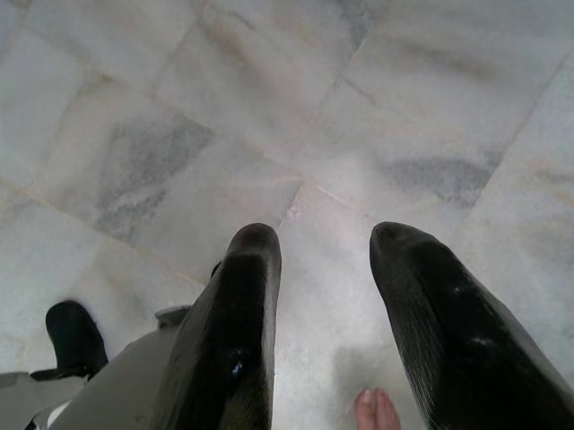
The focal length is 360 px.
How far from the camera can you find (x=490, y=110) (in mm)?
630

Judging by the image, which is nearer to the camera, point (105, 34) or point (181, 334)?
point (181, 334)

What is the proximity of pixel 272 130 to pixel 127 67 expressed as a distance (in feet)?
0.92

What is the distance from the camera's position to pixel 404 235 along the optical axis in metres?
0.08

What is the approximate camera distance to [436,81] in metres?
0.63

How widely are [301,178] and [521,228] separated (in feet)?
1.29

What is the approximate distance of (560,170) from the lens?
2.039 feet

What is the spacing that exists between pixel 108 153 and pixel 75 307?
272mm

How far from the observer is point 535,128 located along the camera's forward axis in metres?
0.63

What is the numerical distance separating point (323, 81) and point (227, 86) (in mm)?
170

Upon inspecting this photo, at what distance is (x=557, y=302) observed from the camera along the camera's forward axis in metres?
0.62

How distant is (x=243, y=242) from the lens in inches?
3.19

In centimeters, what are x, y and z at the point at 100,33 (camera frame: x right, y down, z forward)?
(-33.4, -31.5, 64.0)

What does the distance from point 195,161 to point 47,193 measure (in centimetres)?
26.7

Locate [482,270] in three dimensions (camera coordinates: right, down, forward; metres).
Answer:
(0.338, 0.106, 0.624)

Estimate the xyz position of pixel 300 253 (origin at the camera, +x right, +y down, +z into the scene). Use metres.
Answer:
(0.022, 0.075, 0.630)

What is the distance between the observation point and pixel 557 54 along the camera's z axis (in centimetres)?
62.3

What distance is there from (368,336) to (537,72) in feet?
1.79

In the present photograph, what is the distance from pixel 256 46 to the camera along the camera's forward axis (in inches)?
25.17

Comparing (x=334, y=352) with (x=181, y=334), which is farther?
(x=334, y=352)
